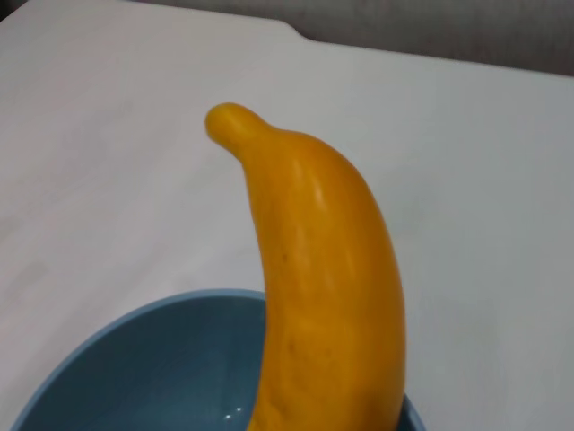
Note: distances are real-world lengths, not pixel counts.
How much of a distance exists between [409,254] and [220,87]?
254 millimetres

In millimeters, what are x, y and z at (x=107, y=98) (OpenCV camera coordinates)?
(-181, -115, 532)

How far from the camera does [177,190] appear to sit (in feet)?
1.436

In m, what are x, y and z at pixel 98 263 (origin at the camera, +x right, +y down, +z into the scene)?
(-0.144, 0.035, 0.405)

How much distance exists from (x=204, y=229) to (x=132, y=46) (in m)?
0.279

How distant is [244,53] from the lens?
539mm

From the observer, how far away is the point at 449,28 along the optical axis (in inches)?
19.87

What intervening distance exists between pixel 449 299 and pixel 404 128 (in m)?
0.156

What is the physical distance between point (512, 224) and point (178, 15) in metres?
0.427

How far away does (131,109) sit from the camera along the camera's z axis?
514 millimetres

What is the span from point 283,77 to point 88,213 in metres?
0.211

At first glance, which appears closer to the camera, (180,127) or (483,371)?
(483,371)

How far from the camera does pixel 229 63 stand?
1.747 ft

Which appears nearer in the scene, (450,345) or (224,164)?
(450,345)

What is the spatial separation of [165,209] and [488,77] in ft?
0.943

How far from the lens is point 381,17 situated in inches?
20.70

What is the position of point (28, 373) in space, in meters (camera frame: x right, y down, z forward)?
(-0.171, 0.102, 0.355)

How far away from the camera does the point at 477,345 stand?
32.0 cm

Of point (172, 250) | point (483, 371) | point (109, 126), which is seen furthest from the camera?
point (109, 126)

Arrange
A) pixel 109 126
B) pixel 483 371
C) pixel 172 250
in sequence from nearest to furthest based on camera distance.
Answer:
1. pixel 483 371
2. pixel 172 250
3. pixel 109 126

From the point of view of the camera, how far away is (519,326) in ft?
1.061

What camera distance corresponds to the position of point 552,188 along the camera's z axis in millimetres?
378
